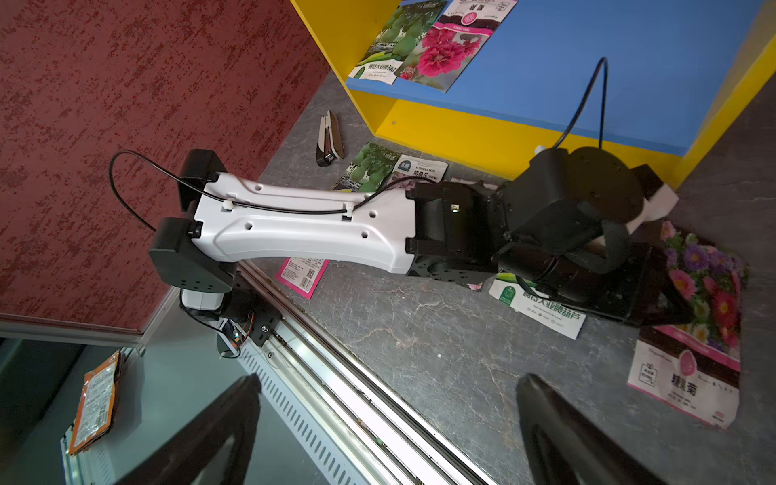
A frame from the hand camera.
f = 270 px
- horizontal and vertical fingertip correction for the blue board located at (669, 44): Right: 29.8cm / up: 12.9cm.
- left/right shift for the hollyhock bag located at (432, 66): Right: 7.3cm.
- end effector approach offset of the hollyhock bag located at (432, 66): 42.3cm.
- depth to the blue board: 28.4cm.
- Cam-frame TCP up/down to face the hollyhock bag located at (432, 66): Up.
